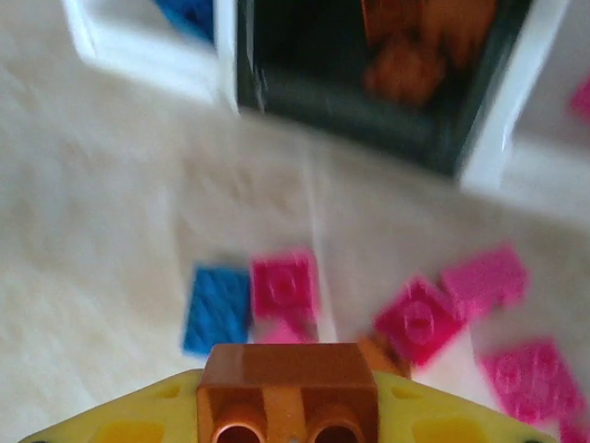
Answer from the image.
Q1. Say which is nearer to the lens: the black container near column 362, row 104 or the orange lego near column 288, row 402.
A1. the orange lego

Q2. Where along the depth axis is the point at column 23, row 235, counting from the camera?
A2. 290 mm

Q3. Camera-to-point at column 145, row 392 range?
A3. 77 mm

Q4. Less than 92 mm from the camera: is that where the point at column 477, row 151 is?
A4. nope

Q5. how far the black container near column 362, row 104 from the orange lego near column 288, row 402
A5. 166 mm

Q6. From the camera's point of view, is the point at column 441, row 37 more than 400 mm away?
A6. nope

